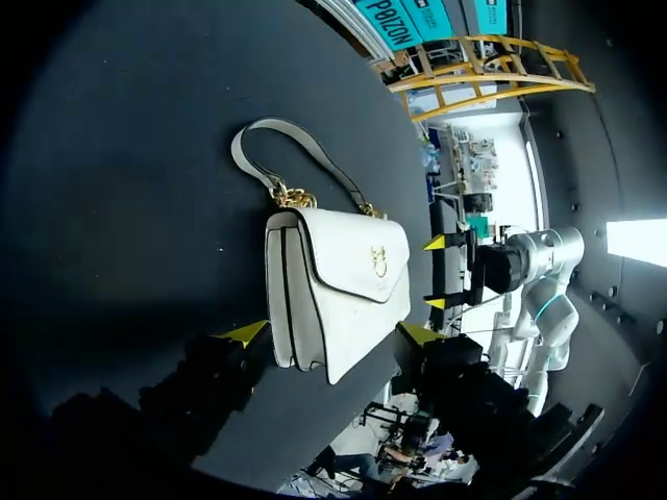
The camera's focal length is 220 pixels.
depth at the spot at <168, 214>: 0.11 m
the spot at <208, 223> z-depth: 0.14 m
the spot at <515, 245> depth from viewpoint: 0.30 m
the spot at <351, 100> distance from viewpoint: 0.30 m
the spot at <314, 82> z distance from camera: 0.23 m
the spot at <277, 426> camera range: 0.17 m
the spot at <249, 227> distance from viewpoint: 0.16 m
